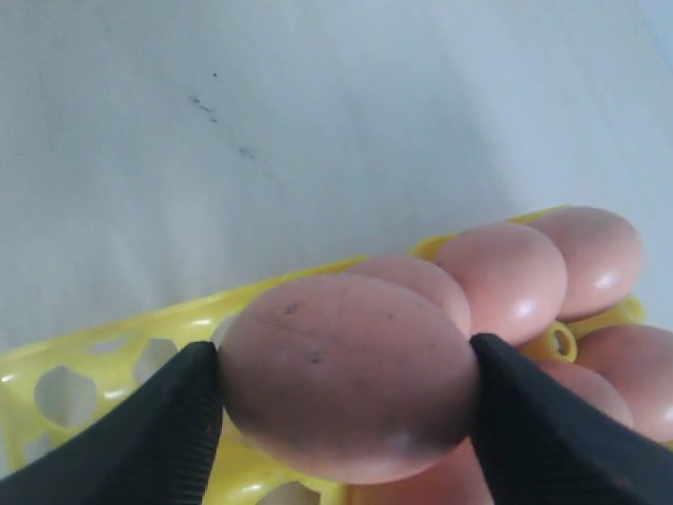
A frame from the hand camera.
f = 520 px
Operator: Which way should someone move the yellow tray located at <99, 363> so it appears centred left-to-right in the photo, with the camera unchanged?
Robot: right
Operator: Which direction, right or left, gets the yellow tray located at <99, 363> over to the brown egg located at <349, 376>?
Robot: right
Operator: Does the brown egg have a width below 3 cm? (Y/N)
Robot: N
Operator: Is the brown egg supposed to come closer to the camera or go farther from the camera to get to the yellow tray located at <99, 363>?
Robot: farther
